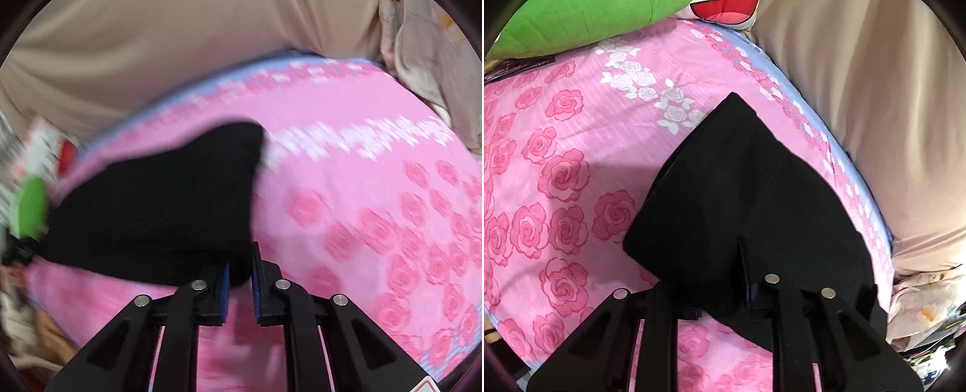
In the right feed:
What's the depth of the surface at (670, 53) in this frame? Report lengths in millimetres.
Approx. 190 mm
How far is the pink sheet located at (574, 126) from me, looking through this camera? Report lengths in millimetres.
Approx. 97 mm
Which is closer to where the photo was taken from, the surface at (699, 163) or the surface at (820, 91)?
The surface at (699, 163)
